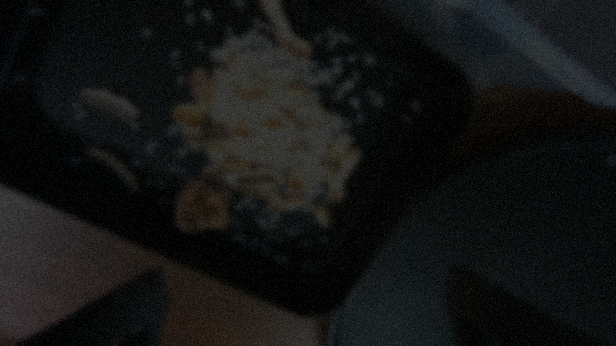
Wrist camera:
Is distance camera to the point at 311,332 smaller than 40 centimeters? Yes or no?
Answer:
yes
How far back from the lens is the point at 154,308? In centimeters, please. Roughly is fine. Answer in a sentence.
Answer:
The point at 154,308 lies at roughly 9 centimeters from the camera.
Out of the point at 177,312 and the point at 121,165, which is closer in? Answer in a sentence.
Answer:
Between the point at 177,312 and the point at 121,165, the lens is nearest to the point at 121,165.
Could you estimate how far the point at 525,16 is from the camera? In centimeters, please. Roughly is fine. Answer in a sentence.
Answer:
The point at 525,16 has a depth from the camera of 21 centimeters.
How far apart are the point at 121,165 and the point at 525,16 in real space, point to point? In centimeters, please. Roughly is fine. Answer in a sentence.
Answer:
The Euclidean distance from the point at 121,165 to the point at 525,16 measures 29 centimeters.
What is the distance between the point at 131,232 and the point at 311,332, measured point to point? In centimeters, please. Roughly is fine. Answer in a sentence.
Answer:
From the point at 131,232 to the point at 311,332 it is 17 centimeters.
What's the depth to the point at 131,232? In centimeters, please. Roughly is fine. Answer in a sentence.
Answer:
From the lens, the point at 131,232 is about 19 centimeters away.
